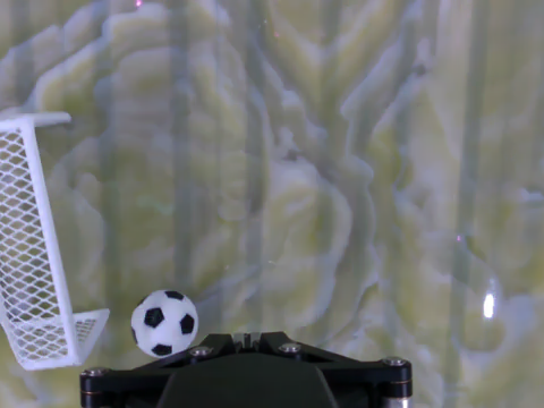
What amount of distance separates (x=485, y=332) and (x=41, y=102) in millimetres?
278

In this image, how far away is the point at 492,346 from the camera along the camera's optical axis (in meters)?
0.301

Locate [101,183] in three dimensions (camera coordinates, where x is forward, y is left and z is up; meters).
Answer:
(0.276, 0.093, 0.011)

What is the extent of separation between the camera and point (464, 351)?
0.301m

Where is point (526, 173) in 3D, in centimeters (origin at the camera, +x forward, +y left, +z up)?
(28.8, -13.9, 1.6)

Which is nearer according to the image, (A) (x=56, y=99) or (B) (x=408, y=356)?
(A) (x=56, y=99)

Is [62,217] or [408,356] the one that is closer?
[62,217]

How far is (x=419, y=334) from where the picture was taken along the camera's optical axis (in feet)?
0.979

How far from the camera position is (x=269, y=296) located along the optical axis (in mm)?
291

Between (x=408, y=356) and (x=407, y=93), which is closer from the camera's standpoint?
(x=407, y=93)

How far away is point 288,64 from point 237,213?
85 mm

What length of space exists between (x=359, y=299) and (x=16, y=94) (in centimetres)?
21.8

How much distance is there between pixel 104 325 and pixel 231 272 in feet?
0.257

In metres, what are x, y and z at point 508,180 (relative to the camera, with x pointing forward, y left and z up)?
(0.288, -0.130, 0.013)

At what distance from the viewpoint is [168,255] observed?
28.4 centimetres

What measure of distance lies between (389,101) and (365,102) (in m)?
0.013

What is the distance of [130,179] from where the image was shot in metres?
0.276

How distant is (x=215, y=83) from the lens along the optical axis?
0.273 m

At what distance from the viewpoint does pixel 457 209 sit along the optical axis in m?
0.289

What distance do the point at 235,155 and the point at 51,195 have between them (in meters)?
0.102

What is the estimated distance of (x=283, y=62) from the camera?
0.273 metres
